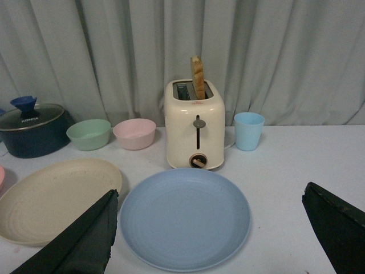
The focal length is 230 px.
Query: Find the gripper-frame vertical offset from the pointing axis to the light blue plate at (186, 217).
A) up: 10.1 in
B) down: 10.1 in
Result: B
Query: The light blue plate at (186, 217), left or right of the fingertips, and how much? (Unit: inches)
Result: Left: 0.1 in
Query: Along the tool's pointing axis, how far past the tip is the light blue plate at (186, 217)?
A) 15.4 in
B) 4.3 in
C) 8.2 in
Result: C
